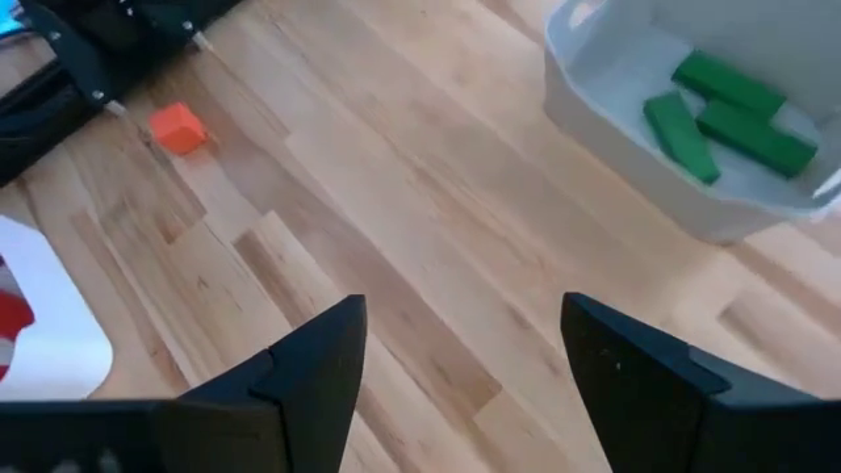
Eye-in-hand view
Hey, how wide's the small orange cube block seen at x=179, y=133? 3.8 centimeters wide.
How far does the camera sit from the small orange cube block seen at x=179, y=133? Roughly 36.6 centimeters from the viewpoint.
